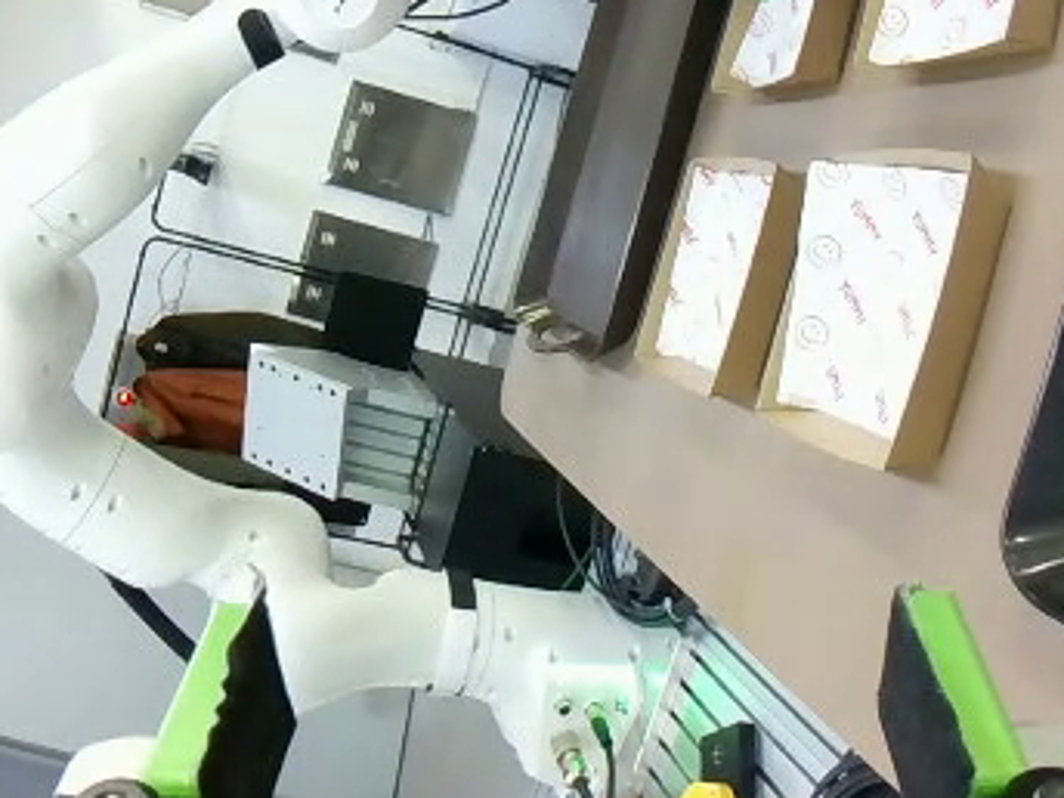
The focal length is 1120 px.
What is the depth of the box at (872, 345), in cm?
53.7
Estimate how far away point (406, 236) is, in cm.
430.4
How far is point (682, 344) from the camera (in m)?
0.735
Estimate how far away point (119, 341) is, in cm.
388.3
